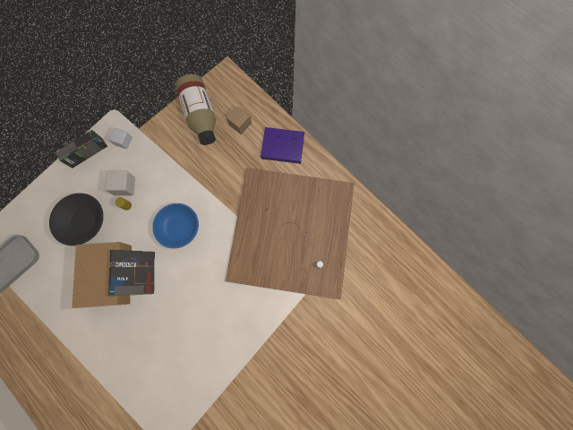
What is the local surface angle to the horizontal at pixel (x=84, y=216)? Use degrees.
0°.
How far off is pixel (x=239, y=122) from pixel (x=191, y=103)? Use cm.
9.2 cm.
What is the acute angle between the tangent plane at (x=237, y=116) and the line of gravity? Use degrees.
90°.
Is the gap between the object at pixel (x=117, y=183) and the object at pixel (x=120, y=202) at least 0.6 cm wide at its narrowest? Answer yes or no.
Yes.
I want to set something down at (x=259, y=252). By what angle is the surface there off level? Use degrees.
0°.
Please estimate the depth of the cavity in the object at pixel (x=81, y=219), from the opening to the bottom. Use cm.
2.1 cm.
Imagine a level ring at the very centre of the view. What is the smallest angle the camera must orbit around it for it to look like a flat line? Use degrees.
77°.
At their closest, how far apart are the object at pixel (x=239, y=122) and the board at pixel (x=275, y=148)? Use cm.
3.1 cm.
